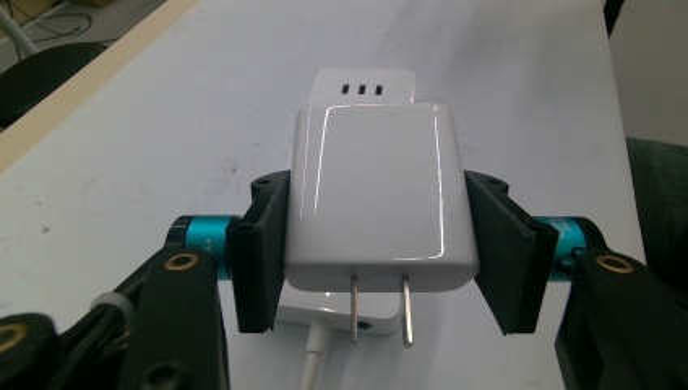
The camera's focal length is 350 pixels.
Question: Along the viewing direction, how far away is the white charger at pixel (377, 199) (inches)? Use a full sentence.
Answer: The white charger at pixel (377, 199) is at a depth of 3.3 in.

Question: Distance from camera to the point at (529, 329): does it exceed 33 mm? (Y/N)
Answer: Y

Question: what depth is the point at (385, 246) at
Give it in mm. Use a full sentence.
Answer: Along the camera's viewing axis, the point at (385, 246) is 78 mm out.

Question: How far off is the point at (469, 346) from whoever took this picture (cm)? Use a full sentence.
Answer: The point at (469, 346) sits 19.5 cm from the camera.

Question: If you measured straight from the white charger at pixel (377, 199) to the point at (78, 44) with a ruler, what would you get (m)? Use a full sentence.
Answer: The white charger at pixel (377, 199) and the point at (78, 44) sit about 1.166 m from each other.

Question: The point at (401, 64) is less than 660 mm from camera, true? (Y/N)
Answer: Y

